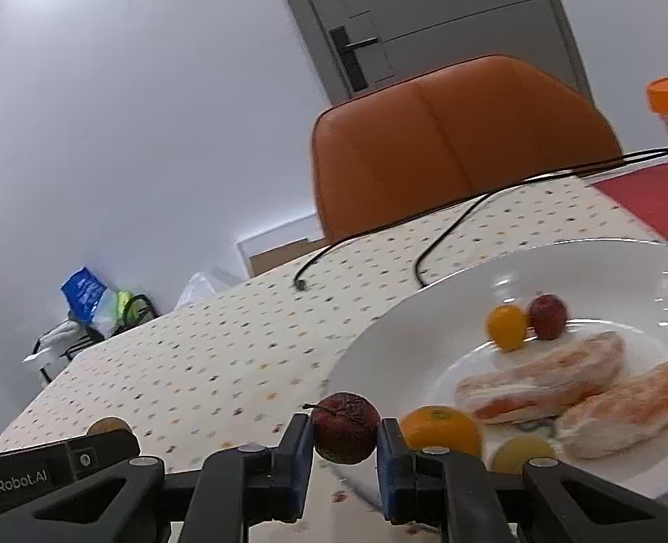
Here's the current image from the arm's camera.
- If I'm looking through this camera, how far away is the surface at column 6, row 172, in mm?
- The surface at column 6, row 172 sits about 1839 millimeters away.
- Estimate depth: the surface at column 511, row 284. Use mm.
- Roughly 284 millimeters.
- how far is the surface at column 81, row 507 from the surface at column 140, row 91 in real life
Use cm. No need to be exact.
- My estimate is 188 centimeters.
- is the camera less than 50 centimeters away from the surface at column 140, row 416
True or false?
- true
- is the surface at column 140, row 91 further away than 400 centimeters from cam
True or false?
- false
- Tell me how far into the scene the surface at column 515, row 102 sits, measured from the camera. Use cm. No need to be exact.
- That's 69 centimeters.
